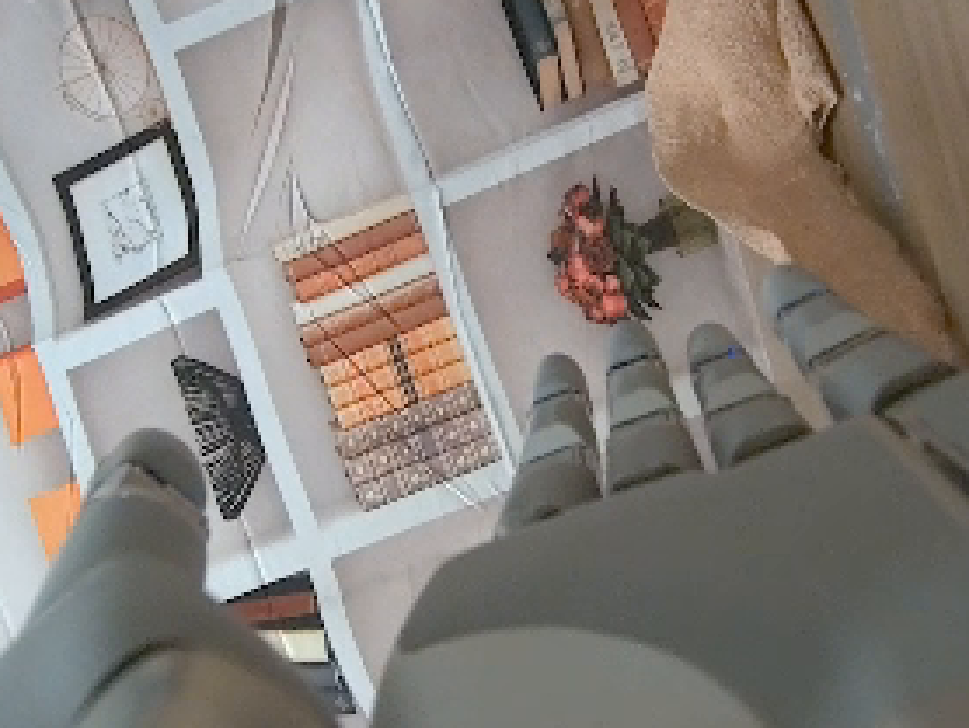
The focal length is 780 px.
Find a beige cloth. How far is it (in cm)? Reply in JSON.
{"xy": [744, 99], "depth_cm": 29.6}
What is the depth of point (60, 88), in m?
0.556
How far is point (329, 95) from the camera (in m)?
0.546
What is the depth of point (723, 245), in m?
0.526
